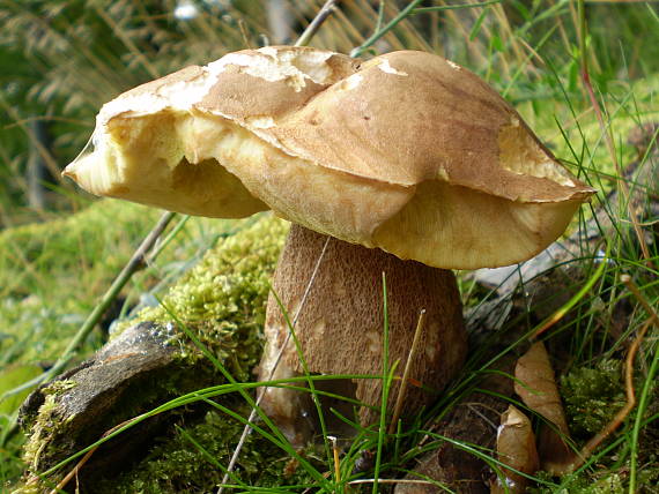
- Would a 4 cm slot accommodate the mushroom stem located at [357, 330] widthwise? (yes/no)
= No.
- How long is the small stick located at [407, 372]? Use centimetres.
= 3.4
- Tell me the distance from the viewpoint to the mushroom stem located at [357, 330]. Use centimetres.
= 20.1
- So how far away from us is the brown debris located at [545, 406] in this picture? Use centimetres.
= 19.9
